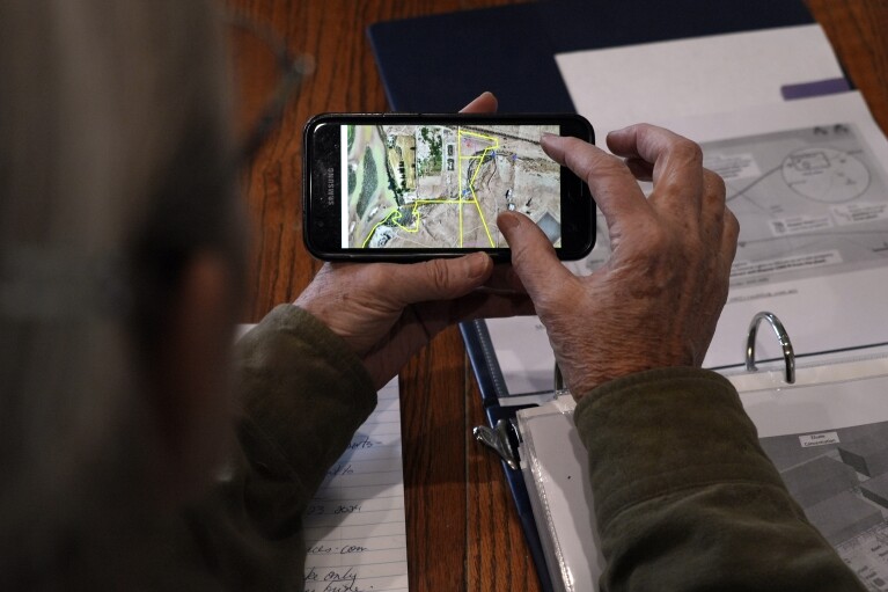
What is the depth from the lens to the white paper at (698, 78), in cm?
90.2
